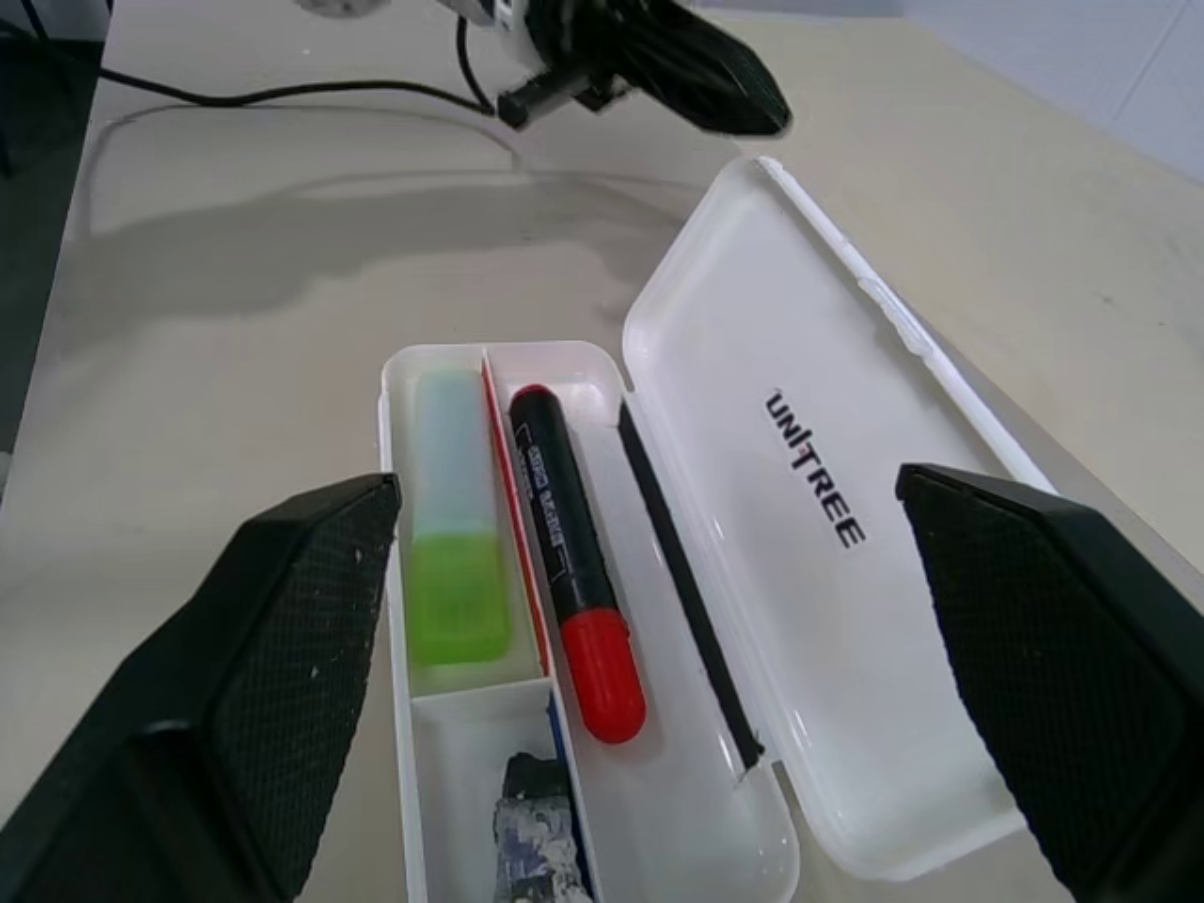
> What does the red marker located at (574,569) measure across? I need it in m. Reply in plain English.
The span of the red marker located at (574,569) from edge to edge is 0.017 meters.
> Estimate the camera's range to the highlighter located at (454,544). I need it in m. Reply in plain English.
The depth of the highlighter located at (454,544) is 0.223 meters.
